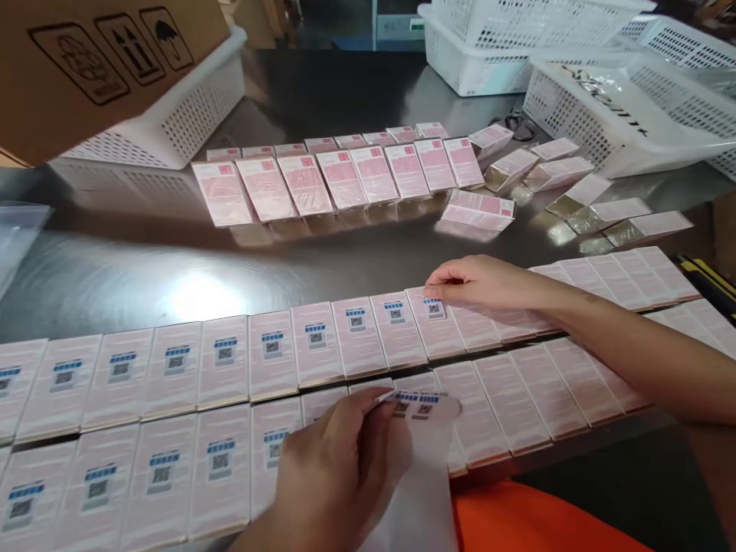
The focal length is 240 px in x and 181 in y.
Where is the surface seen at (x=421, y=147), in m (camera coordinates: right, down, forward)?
(0.083, -0.260, 0.355)

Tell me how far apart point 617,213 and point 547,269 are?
19.6 cm

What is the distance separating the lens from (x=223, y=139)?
0.495m

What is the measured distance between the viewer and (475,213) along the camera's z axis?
346 millimetres

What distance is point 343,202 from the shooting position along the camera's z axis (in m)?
0.352

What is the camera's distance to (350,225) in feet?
1.352

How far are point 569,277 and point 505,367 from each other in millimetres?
176

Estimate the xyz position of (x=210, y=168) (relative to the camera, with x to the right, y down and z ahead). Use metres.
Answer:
(-0.193, -0.178, 0.319)

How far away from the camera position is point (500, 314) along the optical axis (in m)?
0.259

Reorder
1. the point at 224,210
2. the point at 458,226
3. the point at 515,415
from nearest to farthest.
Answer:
the point at 515,415, the point at 224,210, the point at 458,226

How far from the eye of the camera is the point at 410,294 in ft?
0.911

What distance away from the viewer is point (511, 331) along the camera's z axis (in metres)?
0.255

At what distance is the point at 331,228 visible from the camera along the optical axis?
0.404 meters

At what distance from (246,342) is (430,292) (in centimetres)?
19.7

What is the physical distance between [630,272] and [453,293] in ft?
0.909

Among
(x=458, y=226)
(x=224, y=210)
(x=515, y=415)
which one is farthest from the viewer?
(x=458, y=226)

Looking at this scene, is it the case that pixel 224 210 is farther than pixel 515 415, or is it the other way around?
pixel 224 210

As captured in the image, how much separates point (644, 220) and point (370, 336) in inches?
18.62

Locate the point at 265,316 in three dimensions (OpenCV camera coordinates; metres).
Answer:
(-0.106, 0.057, 0.269)

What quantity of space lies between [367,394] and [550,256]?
46.3 cm

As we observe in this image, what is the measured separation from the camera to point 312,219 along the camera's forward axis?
1.291 feet
